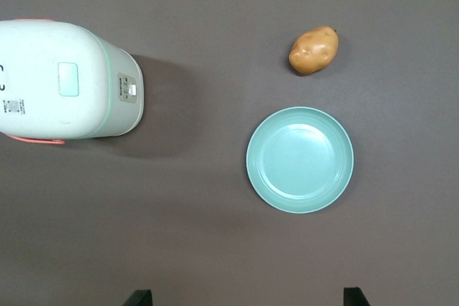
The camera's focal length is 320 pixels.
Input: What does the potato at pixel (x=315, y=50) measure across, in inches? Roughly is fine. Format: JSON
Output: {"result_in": 4}
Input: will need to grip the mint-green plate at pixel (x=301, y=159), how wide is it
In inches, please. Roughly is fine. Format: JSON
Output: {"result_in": 8}
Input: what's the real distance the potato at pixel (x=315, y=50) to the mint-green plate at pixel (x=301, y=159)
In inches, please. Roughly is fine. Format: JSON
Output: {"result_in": 8}
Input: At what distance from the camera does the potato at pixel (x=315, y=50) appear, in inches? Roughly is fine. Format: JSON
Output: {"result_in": 21}
